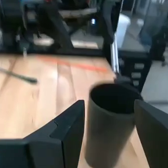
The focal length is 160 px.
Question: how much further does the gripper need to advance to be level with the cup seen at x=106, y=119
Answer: 3.1 inches

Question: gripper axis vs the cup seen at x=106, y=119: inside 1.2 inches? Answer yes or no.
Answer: no

